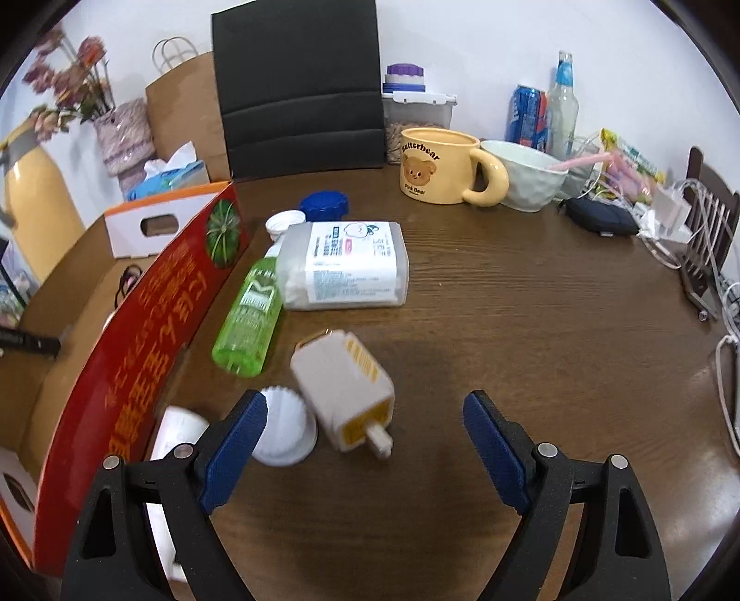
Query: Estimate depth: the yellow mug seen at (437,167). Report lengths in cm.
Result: Approx. 27 cm
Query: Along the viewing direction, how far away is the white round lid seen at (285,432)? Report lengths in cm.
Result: Approx. 12 cm
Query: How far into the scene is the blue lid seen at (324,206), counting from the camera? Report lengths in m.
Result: Approx. 0.28 m
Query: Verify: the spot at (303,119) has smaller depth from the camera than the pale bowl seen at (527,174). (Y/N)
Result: N
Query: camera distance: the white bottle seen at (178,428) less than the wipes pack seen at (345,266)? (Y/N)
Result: Y
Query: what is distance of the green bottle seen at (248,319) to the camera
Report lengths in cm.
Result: Approx. 16 cm
